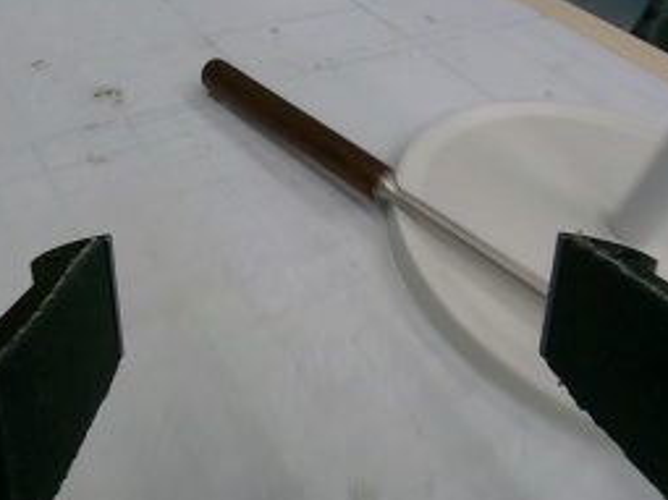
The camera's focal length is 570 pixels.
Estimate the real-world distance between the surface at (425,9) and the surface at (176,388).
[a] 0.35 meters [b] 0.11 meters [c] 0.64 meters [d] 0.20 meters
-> [a] 0.35 meters
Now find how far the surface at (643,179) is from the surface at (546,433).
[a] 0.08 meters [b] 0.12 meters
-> [b] 0.12 meters
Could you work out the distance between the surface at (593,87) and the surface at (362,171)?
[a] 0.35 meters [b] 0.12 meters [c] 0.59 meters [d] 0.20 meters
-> [d] 0.20 meters
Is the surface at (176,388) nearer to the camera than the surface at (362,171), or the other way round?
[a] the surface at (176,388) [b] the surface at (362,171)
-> [a] the surface at (176,388)
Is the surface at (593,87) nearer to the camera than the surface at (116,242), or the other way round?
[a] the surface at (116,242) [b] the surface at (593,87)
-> [a] the surface at (116,242)
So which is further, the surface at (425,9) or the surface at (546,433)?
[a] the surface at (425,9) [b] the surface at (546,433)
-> [a] the surface at (425,9)
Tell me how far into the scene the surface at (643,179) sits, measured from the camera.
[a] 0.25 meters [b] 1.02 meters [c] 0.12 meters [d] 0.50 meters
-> [a] 0.25 meters
